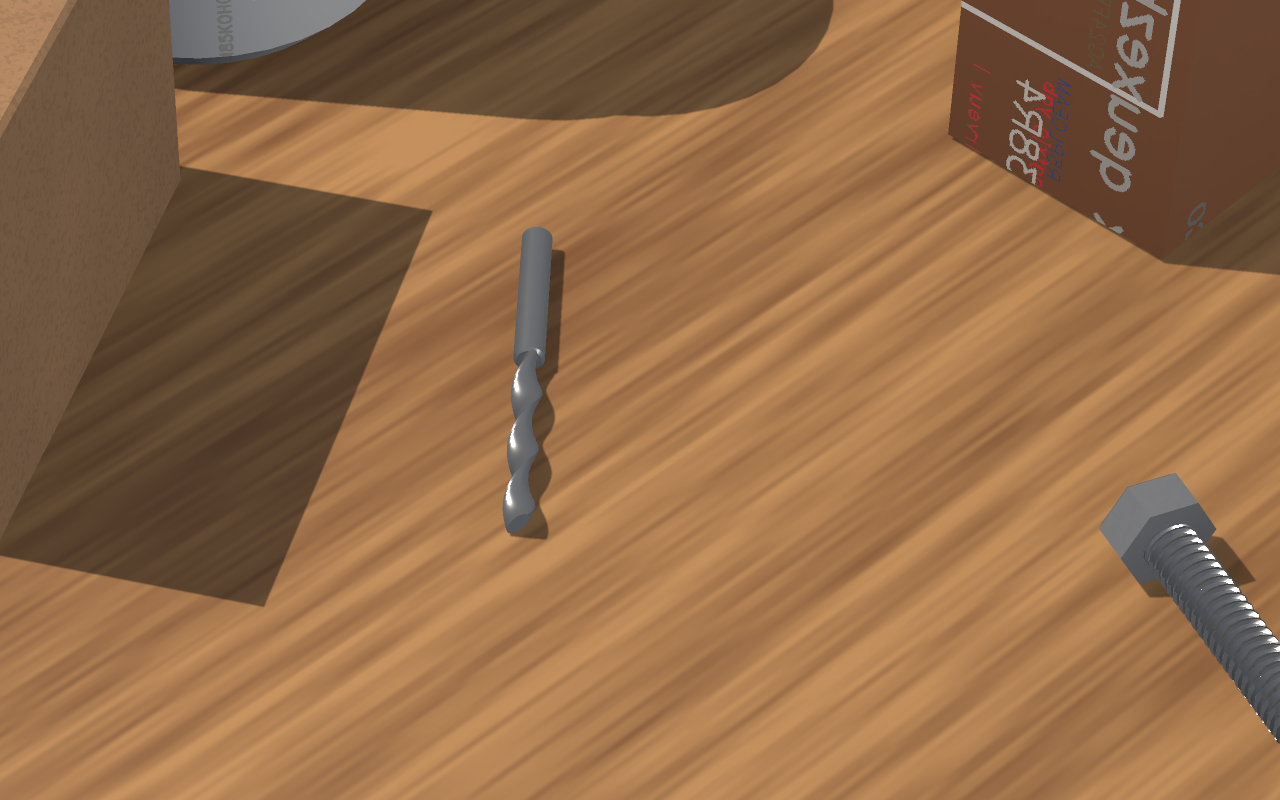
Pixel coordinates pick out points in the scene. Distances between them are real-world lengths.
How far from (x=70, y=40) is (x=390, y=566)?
0.080 metres

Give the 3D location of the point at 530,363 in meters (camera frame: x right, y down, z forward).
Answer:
(-0.015, -0.005, 0.561)

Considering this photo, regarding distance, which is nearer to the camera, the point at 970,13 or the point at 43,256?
the point at 43,256

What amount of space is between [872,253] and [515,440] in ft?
0.219

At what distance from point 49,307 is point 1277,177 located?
0.602ft

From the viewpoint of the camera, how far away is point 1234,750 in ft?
1.696

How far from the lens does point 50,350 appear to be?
0.544 metres

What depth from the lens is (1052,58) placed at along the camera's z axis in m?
0.579

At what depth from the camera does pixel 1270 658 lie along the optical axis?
51.5 centimetres

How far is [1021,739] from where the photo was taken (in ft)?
1.698

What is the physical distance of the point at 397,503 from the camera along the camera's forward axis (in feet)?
1.789

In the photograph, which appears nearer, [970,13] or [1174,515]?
[1174,515]

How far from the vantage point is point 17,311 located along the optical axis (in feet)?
1.728

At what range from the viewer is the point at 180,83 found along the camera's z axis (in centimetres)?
60.9

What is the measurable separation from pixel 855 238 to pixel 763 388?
0.035 meters

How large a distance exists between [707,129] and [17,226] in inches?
4.88

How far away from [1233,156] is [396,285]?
122 mm

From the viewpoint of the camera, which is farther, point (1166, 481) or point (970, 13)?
point (970, 13)

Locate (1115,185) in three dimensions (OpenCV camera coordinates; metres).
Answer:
(0.068, -0.031, 0.584)

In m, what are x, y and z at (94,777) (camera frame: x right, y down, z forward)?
(-0.068, 0.047, 0.508)

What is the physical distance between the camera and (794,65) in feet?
2.021
